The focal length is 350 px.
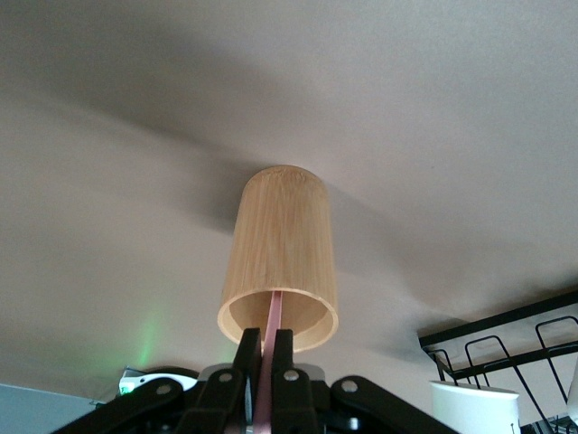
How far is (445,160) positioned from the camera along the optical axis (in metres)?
0.284

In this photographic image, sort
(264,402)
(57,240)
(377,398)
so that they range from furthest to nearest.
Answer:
(57,240)
(264,402)
(377,398)

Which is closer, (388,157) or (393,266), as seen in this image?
(388,157)

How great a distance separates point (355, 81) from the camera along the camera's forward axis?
242mm

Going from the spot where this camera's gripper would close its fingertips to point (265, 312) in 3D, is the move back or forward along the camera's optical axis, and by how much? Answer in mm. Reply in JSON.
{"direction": "forward", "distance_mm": 103}

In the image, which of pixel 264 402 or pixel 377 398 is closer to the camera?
pixel 377 398

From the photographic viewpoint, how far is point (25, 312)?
0.472 metres

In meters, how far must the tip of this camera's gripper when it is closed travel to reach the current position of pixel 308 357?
0.401

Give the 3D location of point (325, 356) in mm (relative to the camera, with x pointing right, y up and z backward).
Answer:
(52, -210, -531)

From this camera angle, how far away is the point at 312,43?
0.226 metres

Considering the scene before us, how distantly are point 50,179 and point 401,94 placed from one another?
306mm

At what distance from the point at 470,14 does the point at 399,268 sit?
0.810 ft

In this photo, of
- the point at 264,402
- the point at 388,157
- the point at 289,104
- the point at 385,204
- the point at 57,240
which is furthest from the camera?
the point at 57,240

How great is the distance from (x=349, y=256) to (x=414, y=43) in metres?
0.212

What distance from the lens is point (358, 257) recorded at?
36.9 cm

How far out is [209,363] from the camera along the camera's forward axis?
0.560 m

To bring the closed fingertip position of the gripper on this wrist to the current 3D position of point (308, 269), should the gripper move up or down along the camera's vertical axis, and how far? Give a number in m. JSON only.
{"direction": "up", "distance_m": 0.025}

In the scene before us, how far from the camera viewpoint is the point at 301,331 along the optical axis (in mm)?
265

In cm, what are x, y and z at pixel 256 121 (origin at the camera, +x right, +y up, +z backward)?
(-2.6, 7.4, -26.6)

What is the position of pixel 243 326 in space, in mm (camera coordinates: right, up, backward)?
(-34, -77, -248)

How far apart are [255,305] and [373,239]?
14.7 centimetres

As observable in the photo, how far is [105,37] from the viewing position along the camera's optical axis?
0.745ft

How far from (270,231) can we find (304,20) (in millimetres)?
140

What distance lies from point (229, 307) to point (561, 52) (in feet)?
0.903

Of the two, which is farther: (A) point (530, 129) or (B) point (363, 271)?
(B) point (363, 271)

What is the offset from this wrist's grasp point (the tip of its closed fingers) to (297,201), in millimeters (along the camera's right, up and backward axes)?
(16, 73, -114)

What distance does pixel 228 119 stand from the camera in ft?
0.870
